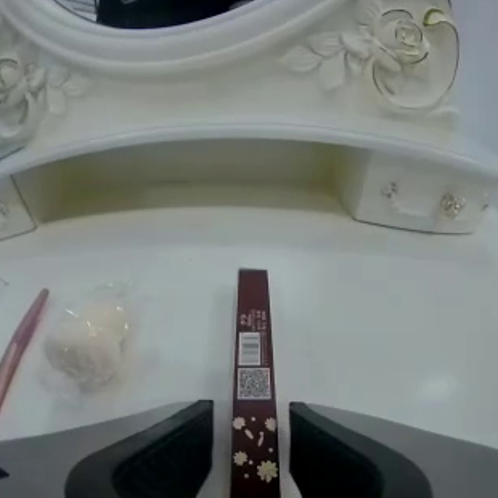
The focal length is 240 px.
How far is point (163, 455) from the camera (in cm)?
6.6
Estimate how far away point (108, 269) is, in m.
0.189
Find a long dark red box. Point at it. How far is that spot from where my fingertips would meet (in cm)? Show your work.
Where the fingertips would meet: at (242, 397), depth ≈ 10.7 cm
Long dark red box: at (254, 416), depth ≈ 10.2 cm
Forward = object depth − fingertip depth = 10.2 − 10.7 = -0.5 cm
Right of the fingertips ≈ 0.6 cm
Down from the fingertips ≈ 0.7 cm
Total distance = √(forward² + right² + down²) = √((-0.5)² + 0.6² + 0.7²) = 1.0 cm
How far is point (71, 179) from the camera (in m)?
0.282
